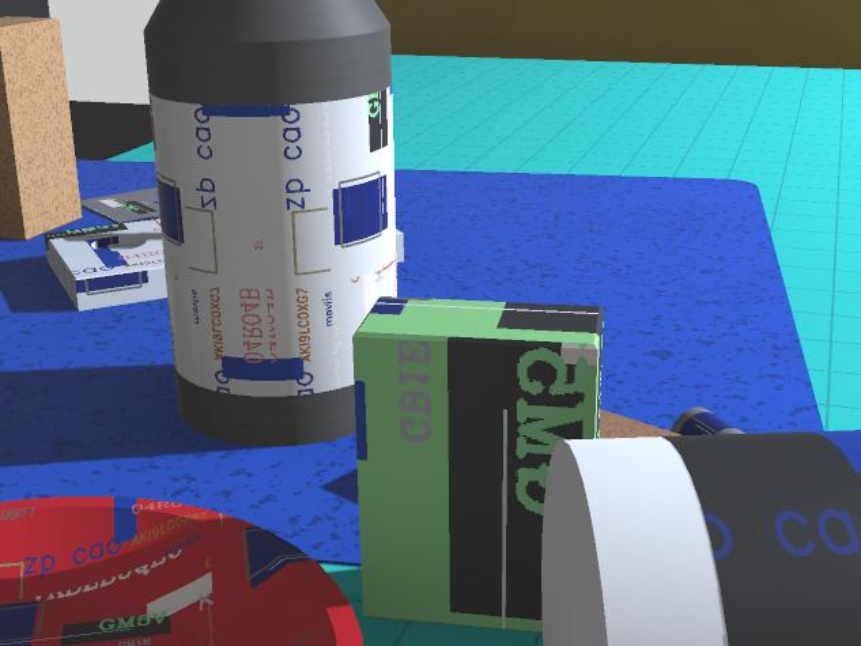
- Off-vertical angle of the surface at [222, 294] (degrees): 0 degrees
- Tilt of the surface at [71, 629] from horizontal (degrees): 0 degrees
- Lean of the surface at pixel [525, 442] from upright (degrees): 0 degrees
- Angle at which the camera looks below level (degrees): 20 degrees
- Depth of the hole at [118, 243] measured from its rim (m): 0.003 m
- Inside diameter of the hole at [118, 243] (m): 0.021 m
